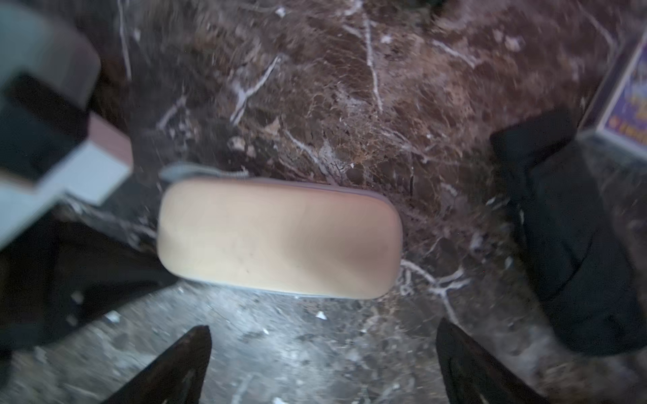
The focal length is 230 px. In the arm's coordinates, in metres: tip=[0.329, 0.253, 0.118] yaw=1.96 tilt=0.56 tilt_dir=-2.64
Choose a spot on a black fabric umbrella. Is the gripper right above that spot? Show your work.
Black fabric umbrella: at (567, 245)
Spot straight below the gripper: (333, 296)
Gap right in the picture ≈ 0.158 m
Gap up in the picture ≈ 0.035 m
Picture right, in the arm's axes = (cos(yaw), sin(yaw)) = (cos(1.96), sin(1.96)) = (-0.379, 0.925)
Picture up, in the arm's axes = (-sin(yaw), cos(yaw)) = (-0.925, -0.379)
Move = gap right × picture right + gap up × picture up = 0.158 × (-0.379, 0.925) + 0.035 × (-0.925, -0.379) = (-0.092, 0.133) m
Goal = tip + move = (0.329, 0.253) + (-0.092, 0.133) = (0.237, 0.386) m
Length of the move = √((-0.092)² + 0.133²) = 0.162 m
Lined up (within 0.02 m)? 0.162 ≥ 0.02, so no
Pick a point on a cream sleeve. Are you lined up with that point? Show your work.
Cream sleeve: at (279, 238)
Spot straight below the gripper: (333, 296)
Gap right in the picture ≈ -0.037 m
Gap up in the picture ≈ 0.037 m
Picture right, in the arm's axes = (cos(yaw), sin(yaw)) = (cos(1.96), sin(1.96)) = (-0.379, 0.925)
Picture up, in the arm's axes = (-sin(yaw), cos(yaw)) = (-0.925, -0.379)
Move = gap right × picture right + gap up × picture up = -0.037 × (-0.379, 0.925) + 0.037 × (-0.925, -0.379) = (-0.020, -0.048) m
Goal = tip + move = (0.329, 0.253) + (-0.020, -0.048) = (0.309, 0.205) m
Length of the move = √((-0.020)² + (-0.048)²) = 0.052 m
Lined up (within 0.02 m)? 0.052 ≥ 0.02, so no
